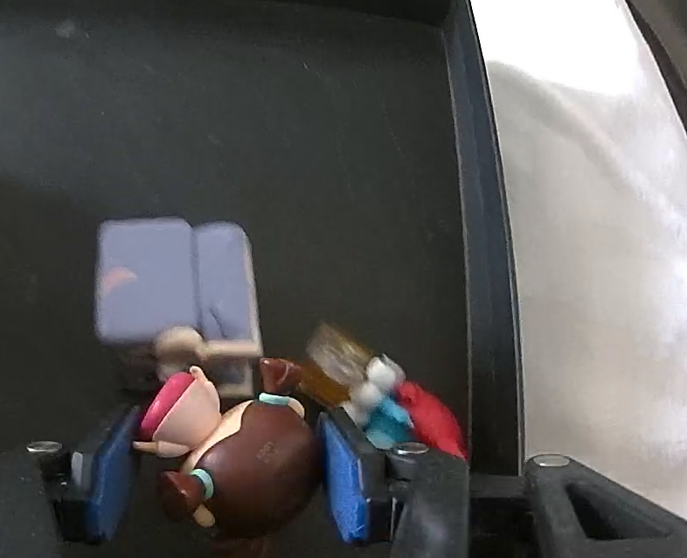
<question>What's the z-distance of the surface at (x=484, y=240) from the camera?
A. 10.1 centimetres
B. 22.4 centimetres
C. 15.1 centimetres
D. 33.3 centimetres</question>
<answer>B. 22.4 centimetres</answer>
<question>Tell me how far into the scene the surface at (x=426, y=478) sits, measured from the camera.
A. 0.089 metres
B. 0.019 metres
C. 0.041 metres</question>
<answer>A. 0.089 metres</answer>
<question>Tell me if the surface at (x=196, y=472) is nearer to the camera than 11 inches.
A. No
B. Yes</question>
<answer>B. Yes</answer>
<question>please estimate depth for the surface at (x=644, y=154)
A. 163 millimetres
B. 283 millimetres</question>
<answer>B. 283 millimetres</answer>
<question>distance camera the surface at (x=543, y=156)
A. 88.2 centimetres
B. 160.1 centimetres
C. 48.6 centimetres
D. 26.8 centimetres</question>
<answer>D. 26.8 centimetres</answer>
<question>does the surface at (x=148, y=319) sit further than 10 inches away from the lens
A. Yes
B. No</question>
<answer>B. No</answer>
